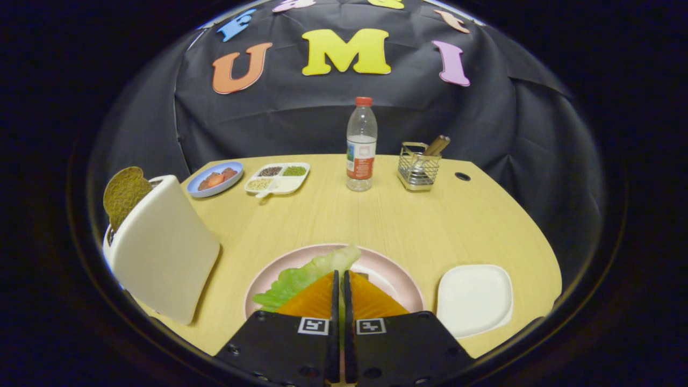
How much farther into the scene does the tabletop near (377, 215) lie than the white tray near (473, 298)?
approx. 7.4 inches

Report the depth value at the spot at pixel (421, 234).
approx. 11.5 inches

Tell me if the pink plate near (392, 272) is beyond 12 inches from the camera.
no

How far does the spot at pixel (227, 178) lie from the point of view of this shot?
approx. 16.7 inches

distance from camera to the spot at pixel (324, 108)?
approx. 24.0 inches

By what amount is the spot at pixel (411, 198) deeper than the spot at pixel (234, 251)?
approx. 5.9 inches

which is nearer, the spot at pixel (319, 282) or the spot at pixel (242, 160)
the spot at pixel (319, 282)

